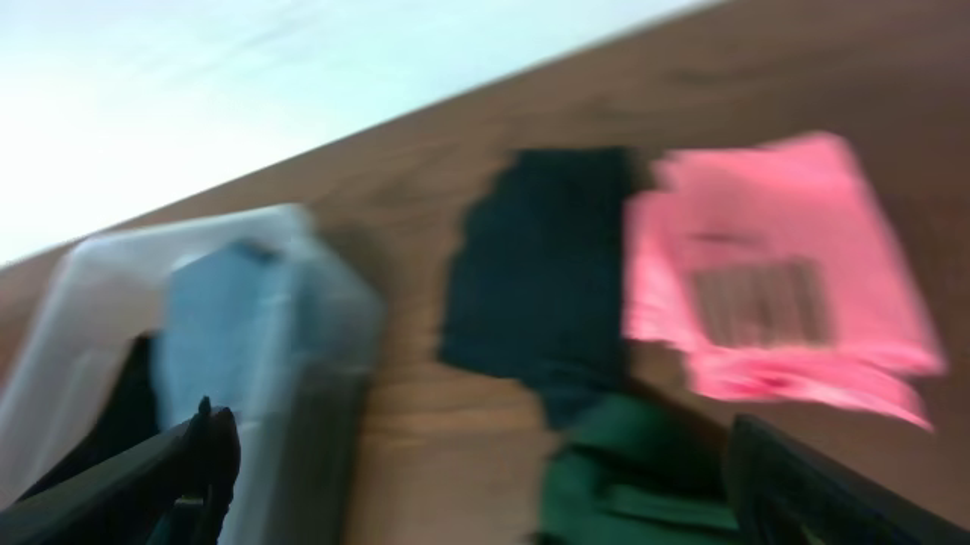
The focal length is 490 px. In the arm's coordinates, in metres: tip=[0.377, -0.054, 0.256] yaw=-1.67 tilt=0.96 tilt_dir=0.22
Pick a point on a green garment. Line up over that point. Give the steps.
Green garment: at (631, 486)
Where the gripper would land: (643, 496)
Error right in the image ≈ -0.007 m
Error up in the image ≈ 0.005 m
Image right, in the arm's axes = (cos(yaw), sin(yaw)) = (cos(-1.67), sin(-1.67)) = (-0.099, -0.995)
Image up, in the arm's axes = (-sin(yaw), cos(yaw)) = (0.995, -0.099)
Move = error right × image right + error up × image up = -0.007 × (-0.099, -0.995) + 0.005 × (0.995, -0.099) = (0.006, 0.006) m
New position = tip + move = (0.377, -0.054) + (0.006, 0.006) = (0.383, -0.048) m
Distance to move = √(0.006² + 0.006²) = 0.008 m
Already lined up (within 0.02 m)? 0.008 < 0.02, so yes
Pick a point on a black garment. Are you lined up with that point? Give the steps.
Black garment: at (531, 332)
Where the gripper would land: (643, 496)
Error right in the image ≈ -0.067 m
Error up in the image ≈ 0.112 m
Image right, in the arm's axes = (cos(yaw), sin(yaw)) = (cos(-1.67), sin(-1.67)) = (-0.099, -0.995)
Image up, in the arm's axes = (-sin(yaw), cos(yaw)) = (0.995, -0.099)
Move = error right × image right + error up × image up = -0.067 × (-0.099, -0.995) + 0.112 × (0.995, -0.099) = (0.118, 0.056) m
New position = tip + move = (0.377, -0.054) + (0.118, 0.056) = (0.495, 0.002) m
Distance to move = √(0.118² + 0.056²) = 0.131 m
Lined up (within 0.02 m)? 0.131 ≥ 0.02, so no
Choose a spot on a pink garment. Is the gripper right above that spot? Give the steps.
Pink garment: at (779, 196)
Where the gripper would land: (643, 496)
Error right in the image ≈ 0.110 m
Error up in the image ≈ 0.176 m
Image right, in the arm's axes = (cos(yaw), sin(yaw)) = (cos(-1.67), sin(-1.67)) = (-0.099, -0.995)
Image up, in the arm's axes = (-sin(yaw), cos(yaw)) = (0.995, -0.099)
Move = error right × image right + error up × image up = 0.110 × (-0.099, -0.995) + 0.176 × (0.995, -0.099) = (0.164, -0.127) m
New position = tip + move = (0.377, -0.054) + (0.164, -0.127) = (0.541, -0.181) m
Distance to move = √(0.164² + (-0.127)²) = 0.207 m
Lined up (within 0.02 m)? 0.207 ≥ 0.02, so no
